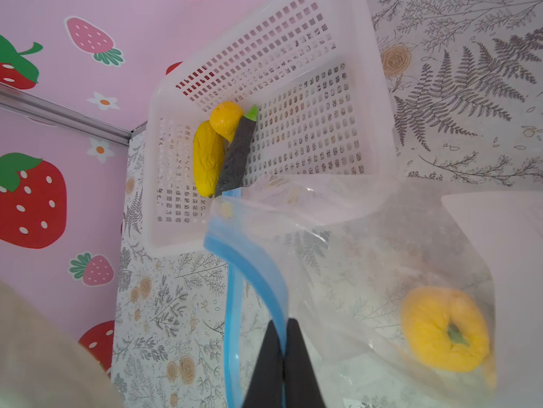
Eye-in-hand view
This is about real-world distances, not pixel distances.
The distance of the spot at column 466, row 181 from the spot at column 189, row 229 is about 14.8 inches.
Between the spot at column 397, row 44 and the spot at column 2, row 155, the distance is 29.1 inches.
Ranking the spot at column 40, row 239 and the spot at column 333, row 100 by depth, the farther comes out as the spot at column 40, row 239.
From where the picture was taken, the spot at column 100, row 351 is about 24.2 inches away.
The spot at column 397, row 44 sits 12.0 inches from the camera.
Straight-line distance, the spot at column 100, row 351 to the spot at column 333, row 100: 27.5 inches.
